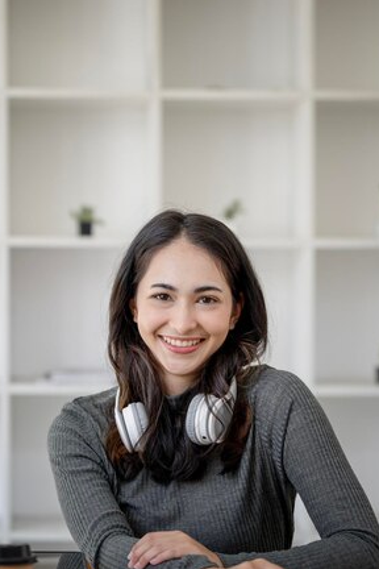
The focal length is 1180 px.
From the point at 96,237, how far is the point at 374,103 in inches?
41.0

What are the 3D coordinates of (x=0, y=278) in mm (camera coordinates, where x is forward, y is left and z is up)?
(3800, 607, 19)

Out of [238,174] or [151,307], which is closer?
[151,307]

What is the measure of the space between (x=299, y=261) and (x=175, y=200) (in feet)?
1.57

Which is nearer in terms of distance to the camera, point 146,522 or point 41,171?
point 146,522

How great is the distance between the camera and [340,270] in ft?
13.6

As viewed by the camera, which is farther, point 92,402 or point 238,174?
point 238,174

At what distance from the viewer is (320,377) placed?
13.6 feet

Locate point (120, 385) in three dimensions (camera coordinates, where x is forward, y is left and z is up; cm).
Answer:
(216, 13, -18)

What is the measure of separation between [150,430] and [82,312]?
2.07 meters

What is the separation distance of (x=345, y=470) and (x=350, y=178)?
2259mm

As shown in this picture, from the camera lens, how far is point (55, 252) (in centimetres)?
410

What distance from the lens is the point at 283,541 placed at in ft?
7.20

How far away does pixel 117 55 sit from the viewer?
4098 mm

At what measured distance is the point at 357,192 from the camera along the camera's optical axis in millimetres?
4162

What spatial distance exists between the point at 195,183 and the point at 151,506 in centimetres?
215

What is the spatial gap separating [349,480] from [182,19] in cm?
247

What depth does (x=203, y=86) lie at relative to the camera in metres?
4.12

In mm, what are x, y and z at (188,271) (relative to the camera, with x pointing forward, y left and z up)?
(2115, 1, 22)

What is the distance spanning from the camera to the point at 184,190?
4.11 m

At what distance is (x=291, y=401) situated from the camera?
2.12 m
